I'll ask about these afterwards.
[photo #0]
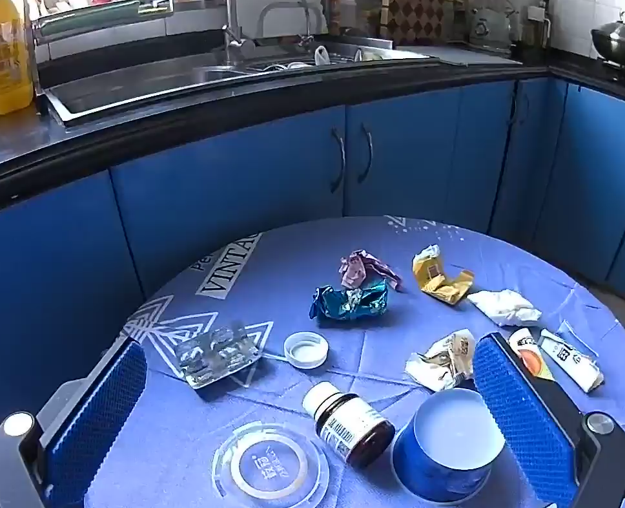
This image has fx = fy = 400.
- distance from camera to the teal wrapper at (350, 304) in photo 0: 398 mm
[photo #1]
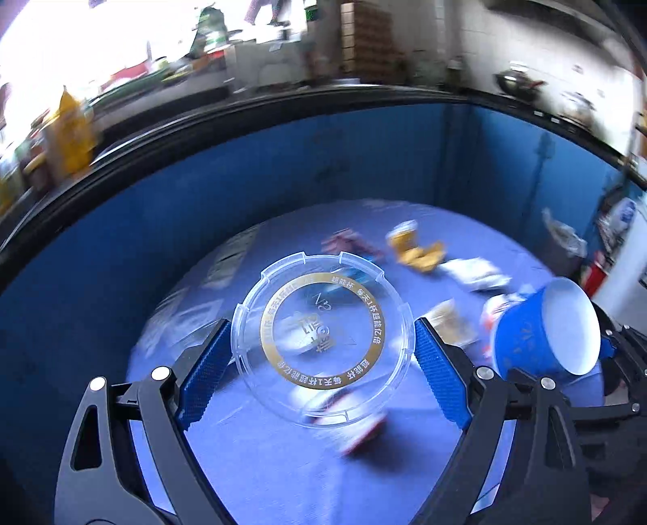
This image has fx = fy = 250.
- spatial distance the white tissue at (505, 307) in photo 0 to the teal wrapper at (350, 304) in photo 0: 169 mm
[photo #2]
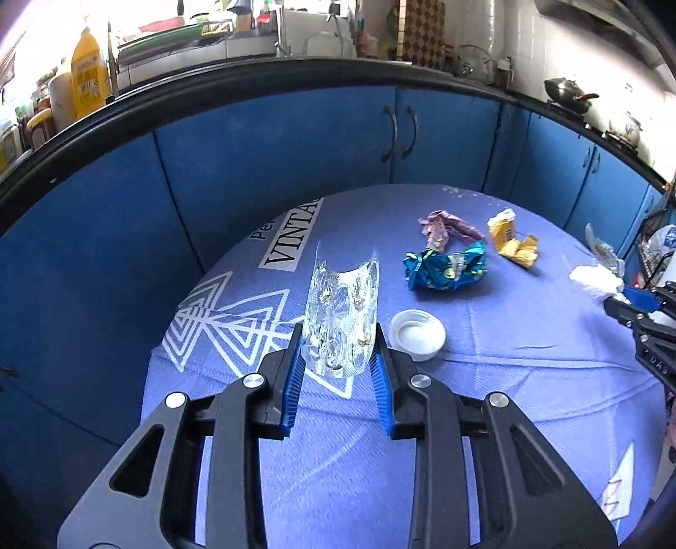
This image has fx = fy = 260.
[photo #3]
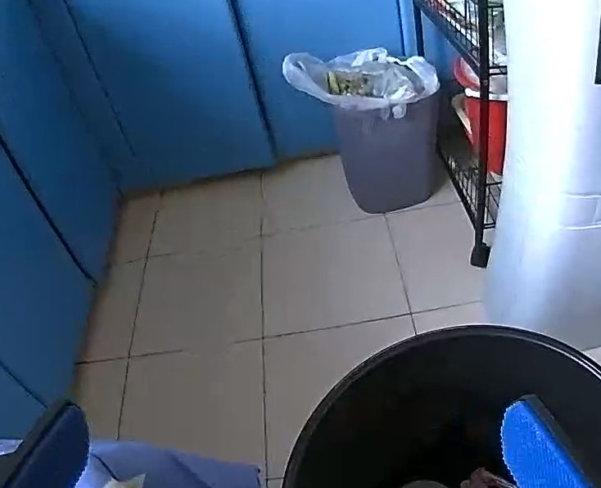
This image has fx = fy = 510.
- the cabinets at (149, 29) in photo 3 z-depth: 1062 mm
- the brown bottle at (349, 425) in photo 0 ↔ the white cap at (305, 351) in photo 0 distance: 115 mm
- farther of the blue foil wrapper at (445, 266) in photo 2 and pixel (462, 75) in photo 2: Pixel (462, 75) in photo 2
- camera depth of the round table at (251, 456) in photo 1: 150 mm
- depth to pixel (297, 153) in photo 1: 432 mm
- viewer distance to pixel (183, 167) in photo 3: 1337 mm
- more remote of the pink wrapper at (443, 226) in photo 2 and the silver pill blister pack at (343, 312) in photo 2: The pink wrapper
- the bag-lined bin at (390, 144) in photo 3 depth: 1054 mm
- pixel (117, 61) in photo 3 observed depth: 1107 mm
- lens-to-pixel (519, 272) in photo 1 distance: 278 mm
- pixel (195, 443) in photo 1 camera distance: 155 mm
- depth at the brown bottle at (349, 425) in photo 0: 266 mm
